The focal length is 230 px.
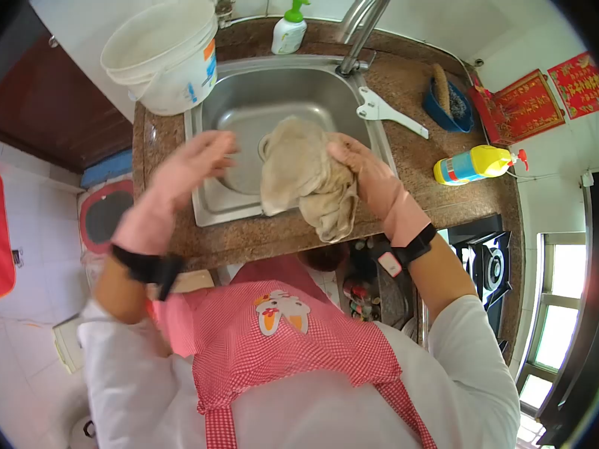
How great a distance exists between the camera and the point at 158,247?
9.72 inches

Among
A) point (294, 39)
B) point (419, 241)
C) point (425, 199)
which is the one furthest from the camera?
point (425, 199)

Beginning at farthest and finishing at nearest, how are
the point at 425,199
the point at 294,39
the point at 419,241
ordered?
the point at 425,199 → the point at 294,39 → the point at 419,241

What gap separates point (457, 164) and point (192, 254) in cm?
60.8

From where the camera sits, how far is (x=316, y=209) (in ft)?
1.082

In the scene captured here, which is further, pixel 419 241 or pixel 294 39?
pixel 294 39

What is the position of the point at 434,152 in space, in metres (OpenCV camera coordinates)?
(0.377, -0.204, 0.537)

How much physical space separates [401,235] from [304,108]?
49.2 cm

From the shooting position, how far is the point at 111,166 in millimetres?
1030

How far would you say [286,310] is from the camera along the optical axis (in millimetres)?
241

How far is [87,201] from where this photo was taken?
991 millimetres

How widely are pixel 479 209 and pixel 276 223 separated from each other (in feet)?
2.123

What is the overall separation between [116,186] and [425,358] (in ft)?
5.026

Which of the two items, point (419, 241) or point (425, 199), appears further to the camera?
point (425, 199)

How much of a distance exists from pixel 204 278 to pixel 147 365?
2.849ft

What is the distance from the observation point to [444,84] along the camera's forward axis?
1.501 feet

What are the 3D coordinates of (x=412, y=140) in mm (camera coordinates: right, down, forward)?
(299, -224, 522)

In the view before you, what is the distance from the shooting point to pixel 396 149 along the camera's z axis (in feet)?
1.679

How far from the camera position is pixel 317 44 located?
1.591 feet

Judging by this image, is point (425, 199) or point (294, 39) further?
point (425, 199)

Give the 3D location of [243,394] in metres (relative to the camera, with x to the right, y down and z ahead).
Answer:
(-0.044, 0.139, 0.145)

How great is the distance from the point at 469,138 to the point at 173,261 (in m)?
0.903

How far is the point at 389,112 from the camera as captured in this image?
19.67 inches
